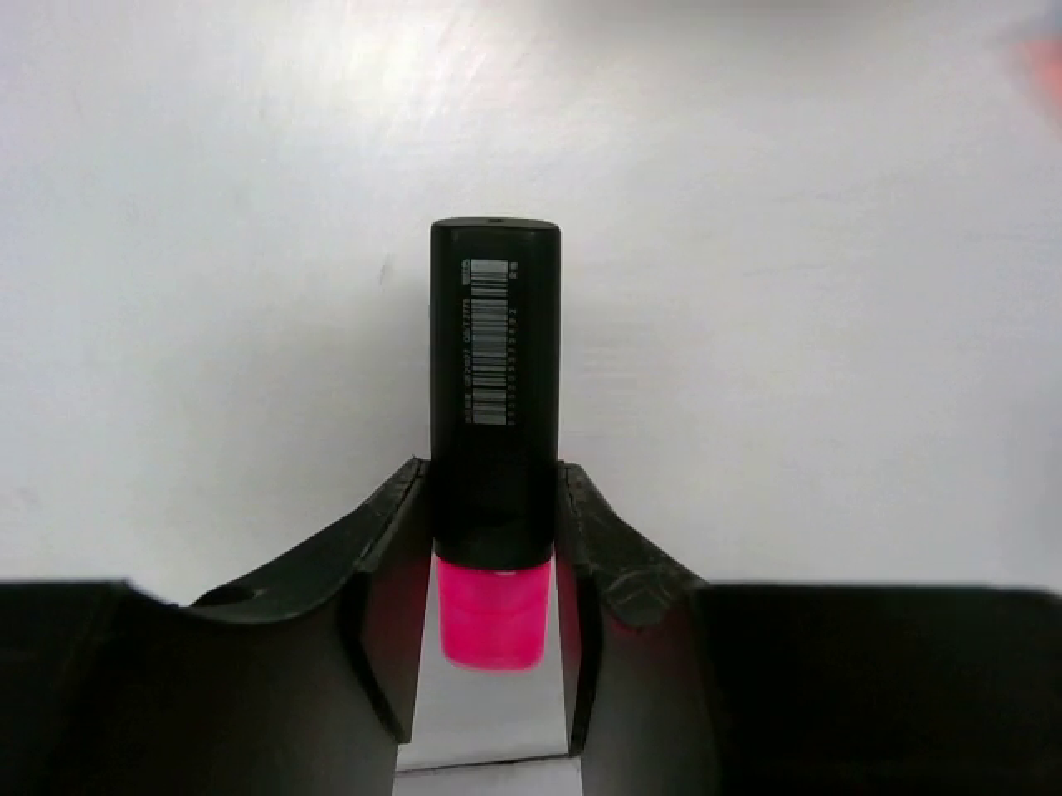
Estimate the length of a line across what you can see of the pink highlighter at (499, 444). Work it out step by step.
Real size ≈ 2.5 cm
Opposite edges: (432, 443), (557, 445)
Size in the image = √((557 - 432)² + (445 - 443)²) = 125 px
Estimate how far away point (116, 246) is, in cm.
19.5
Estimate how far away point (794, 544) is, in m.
0.25
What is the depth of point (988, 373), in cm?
23.6
